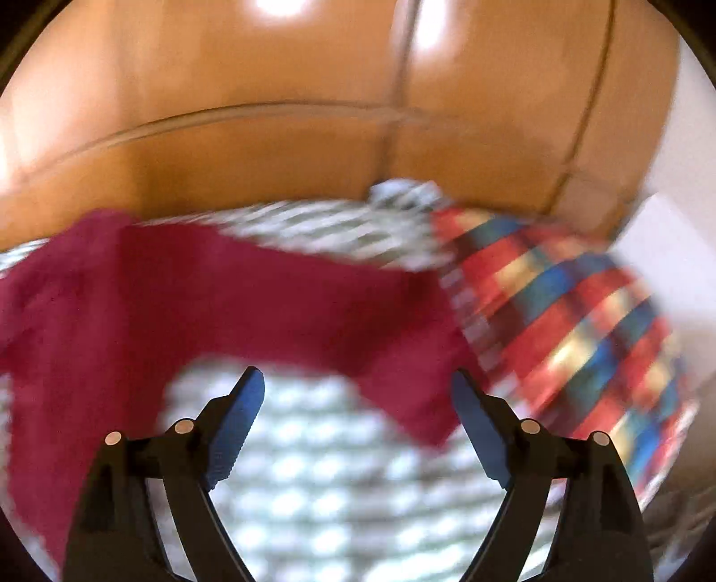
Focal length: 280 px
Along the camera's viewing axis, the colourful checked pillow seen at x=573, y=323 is 8.5 inches out.
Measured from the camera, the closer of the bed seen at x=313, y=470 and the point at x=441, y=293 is the bed seen at x=313, y=470.
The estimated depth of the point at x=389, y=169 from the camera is 16.9 inches.
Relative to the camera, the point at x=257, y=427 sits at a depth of 7.5 inches.
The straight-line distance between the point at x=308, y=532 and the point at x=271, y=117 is 18.8 inches.
